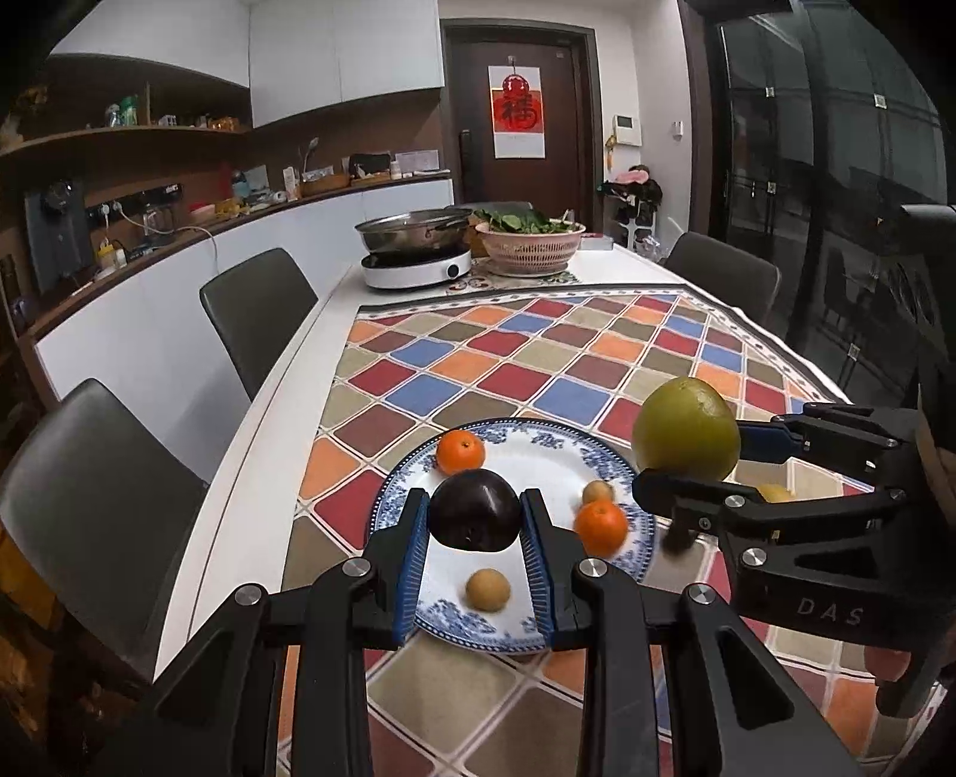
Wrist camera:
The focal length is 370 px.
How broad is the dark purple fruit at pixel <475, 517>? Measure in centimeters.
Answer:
2.9 centimeters
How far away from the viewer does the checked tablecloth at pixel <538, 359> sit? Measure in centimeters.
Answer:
47.2 centimeters
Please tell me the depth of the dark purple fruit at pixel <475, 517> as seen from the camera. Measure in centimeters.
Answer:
10.6 centimeters
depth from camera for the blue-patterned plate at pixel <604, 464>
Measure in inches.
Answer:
11.8 inches
